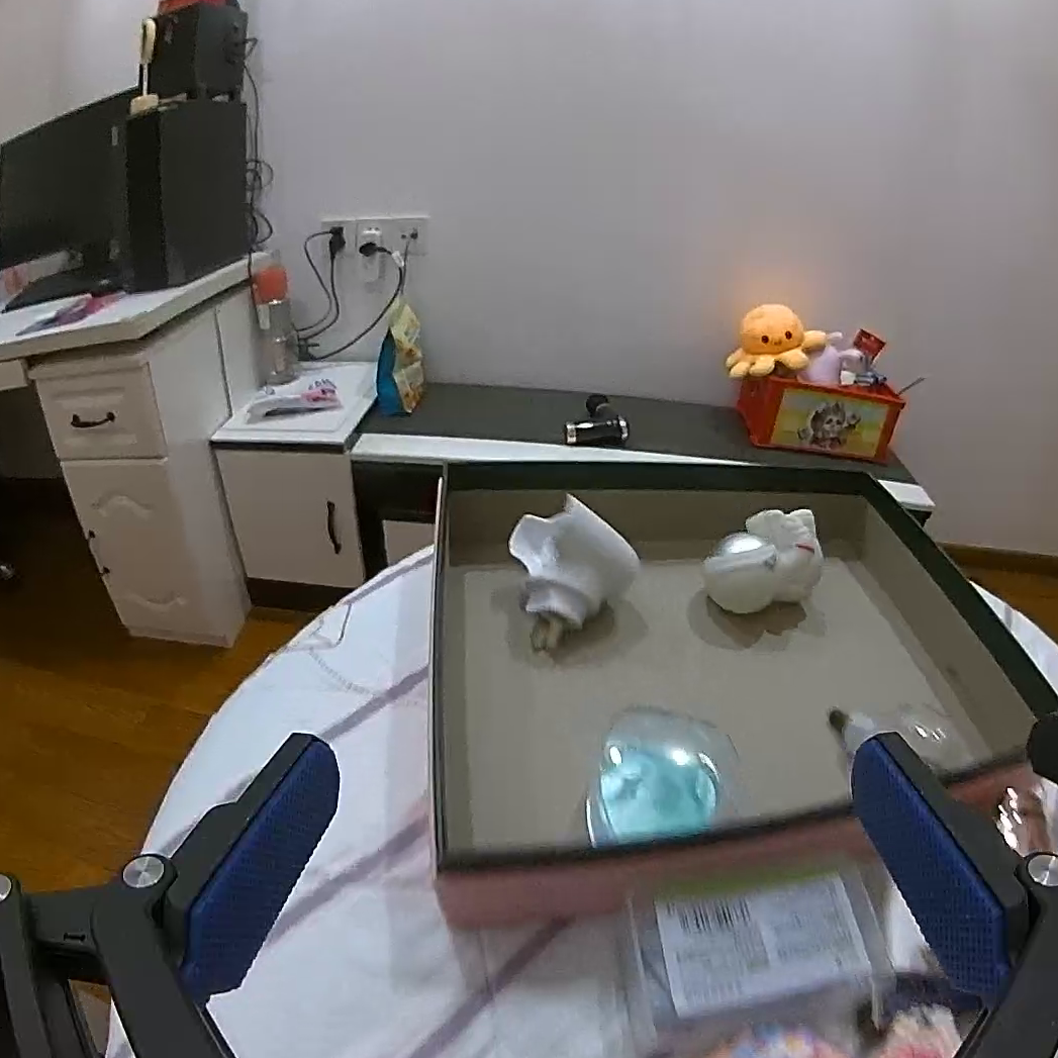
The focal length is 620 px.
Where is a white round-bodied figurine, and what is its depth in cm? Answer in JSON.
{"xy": [762, 562], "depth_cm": 33.3}
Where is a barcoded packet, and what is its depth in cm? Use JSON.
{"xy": [757, 936], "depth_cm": 17.3}
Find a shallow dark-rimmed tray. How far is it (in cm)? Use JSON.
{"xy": [437, 663], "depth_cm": 22.9}
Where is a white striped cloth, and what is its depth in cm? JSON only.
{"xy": [322, 683], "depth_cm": 27.7}
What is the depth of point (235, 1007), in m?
0.15
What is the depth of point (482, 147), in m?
1.08
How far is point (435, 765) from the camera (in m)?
0.19
